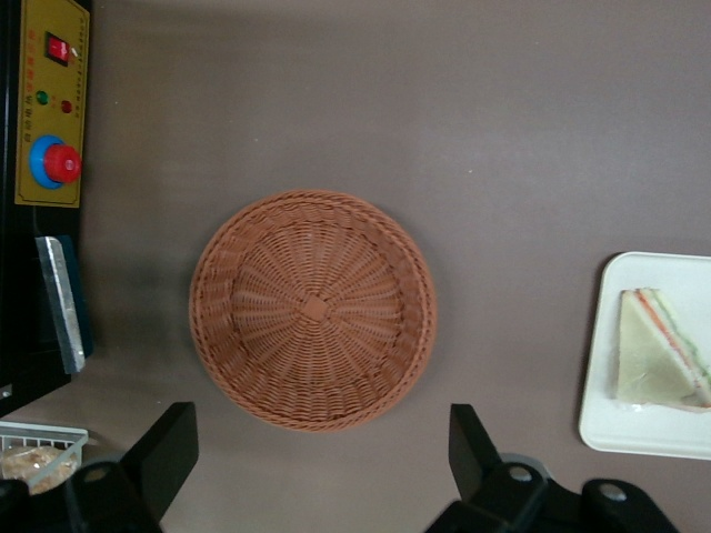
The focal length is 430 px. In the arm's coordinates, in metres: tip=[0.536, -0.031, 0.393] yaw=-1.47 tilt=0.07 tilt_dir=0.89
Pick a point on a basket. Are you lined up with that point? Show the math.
Basket: pixel (313, 309)
Where the gripper would land: (362, 278)
Offset right in the picture: about -0.061 m
Offset up in the picture: about -0.039 m
Picture right, in the arm's axes = (cos(yaw), sin(yaw)) = (cos(-1.47), sin(-1.47)) = (0.101, -0.995)
Picture up, in the arm's axes = (-sin(yaw), cos(yaw)) = (0.995, 0.101)
Move = offset right * picture right + offset up * picture up = -0.061 * (0.101, -0.995) + (-0.039) * (0.995, 0.101) = (-0.045, 0.057) m
Goal = tip + move = (0.536, -0.031) + (-0.045, 0.057) = (0.491, 0.026) m
Length of the move = sqrt((-0.045)^2 + 0.057^2) = 0.073 m
Lined up (within 0.02 m)? 0.073 >= 0.02, so no
